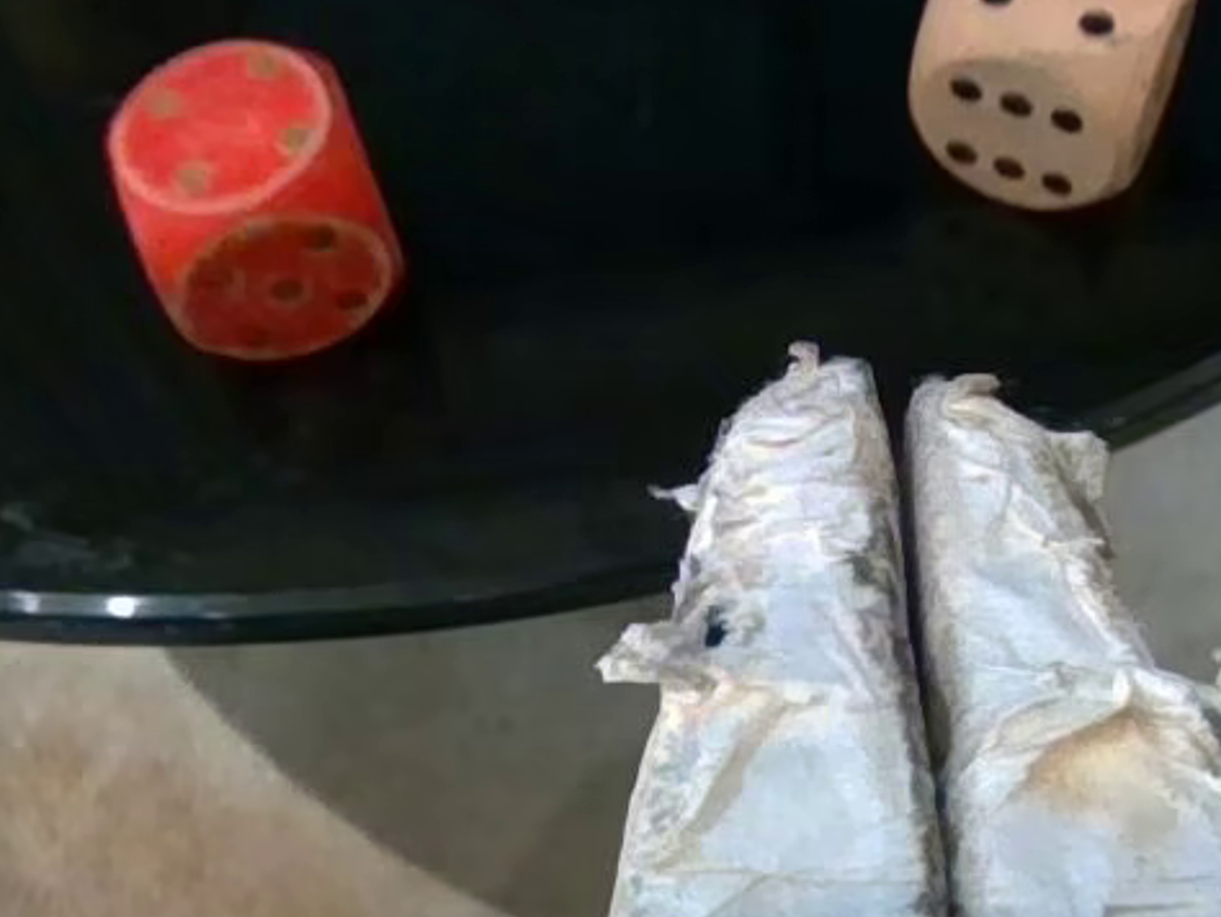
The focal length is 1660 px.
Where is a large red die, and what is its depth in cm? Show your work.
Position in the image: (243, 176)
Endpoints: (196, 47), (305, 353)
Size in the image = √((305 − 196)² + (353 − 47)²) = 325 px
Real size ≈ 6.7 cm
Depth = focal length × real size ÷ size in the image = 1660 × 6.7 ÷ 325 = 34.2 cm
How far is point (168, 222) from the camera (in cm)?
32.9
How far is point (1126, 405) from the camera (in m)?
0.35
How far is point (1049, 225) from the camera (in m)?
0.38
